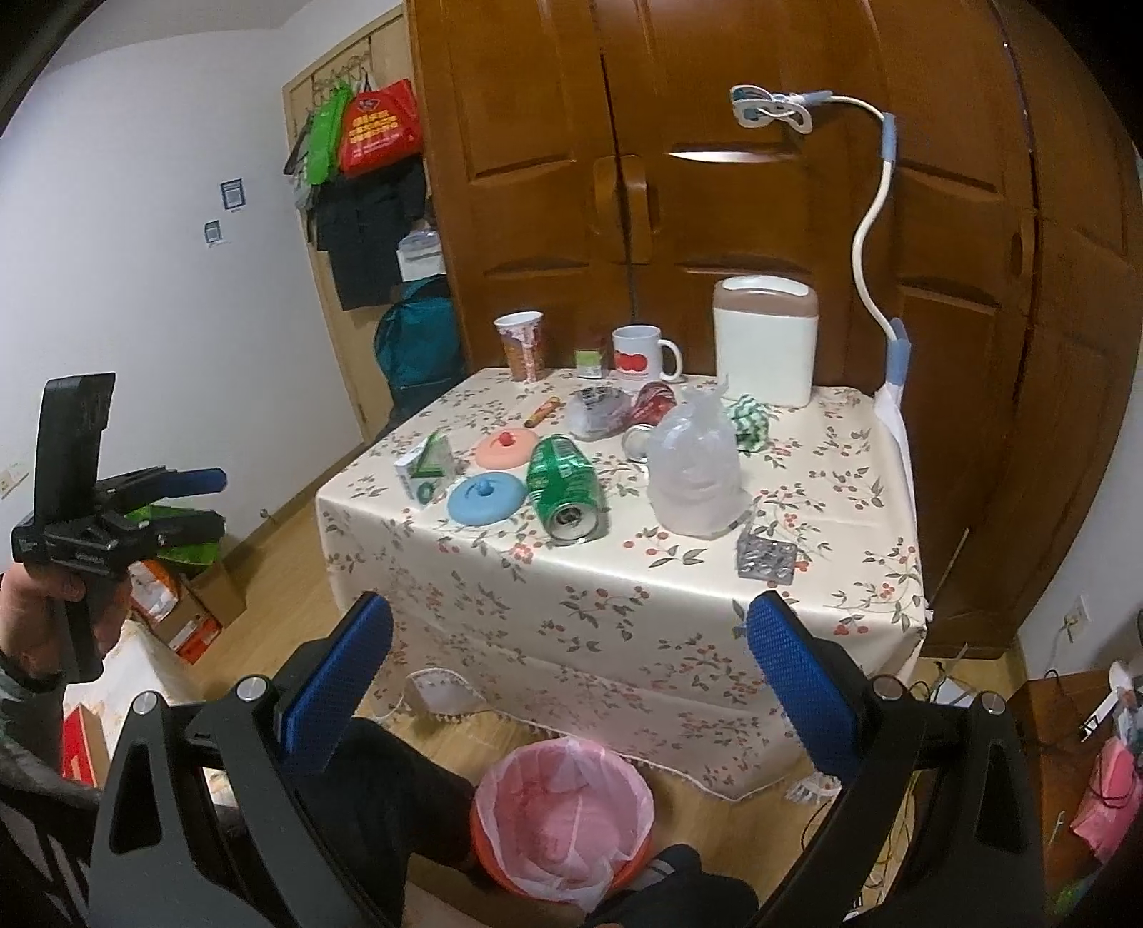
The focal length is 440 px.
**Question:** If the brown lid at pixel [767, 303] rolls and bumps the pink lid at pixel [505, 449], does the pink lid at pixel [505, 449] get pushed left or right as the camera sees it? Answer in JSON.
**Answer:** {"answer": "left"}

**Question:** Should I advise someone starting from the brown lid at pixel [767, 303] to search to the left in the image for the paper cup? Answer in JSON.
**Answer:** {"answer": "yes"}

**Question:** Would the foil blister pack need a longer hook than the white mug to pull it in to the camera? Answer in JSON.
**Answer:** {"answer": "no"}

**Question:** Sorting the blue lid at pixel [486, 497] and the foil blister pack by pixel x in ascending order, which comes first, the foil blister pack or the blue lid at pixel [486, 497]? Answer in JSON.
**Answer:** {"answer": "the blue lid"}

